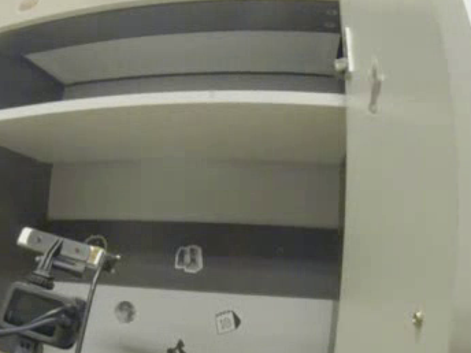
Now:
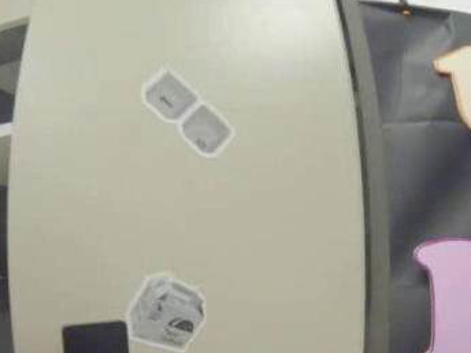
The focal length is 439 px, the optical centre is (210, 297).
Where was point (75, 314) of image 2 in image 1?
moved
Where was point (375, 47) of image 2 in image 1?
hidden
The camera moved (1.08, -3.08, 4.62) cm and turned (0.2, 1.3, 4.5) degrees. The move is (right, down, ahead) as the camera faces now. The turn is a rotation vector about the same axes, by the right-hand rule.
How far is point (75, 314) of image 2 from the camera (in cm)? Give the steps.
Same point in image 1: it moved, so can't triangulate
Estimated depth ≈ 25.9 cm
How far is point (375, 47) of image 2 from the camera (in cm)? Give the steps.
Same point in image 1: hidden, so can't triangulate
Estimated depth ≈ 83.7 cm
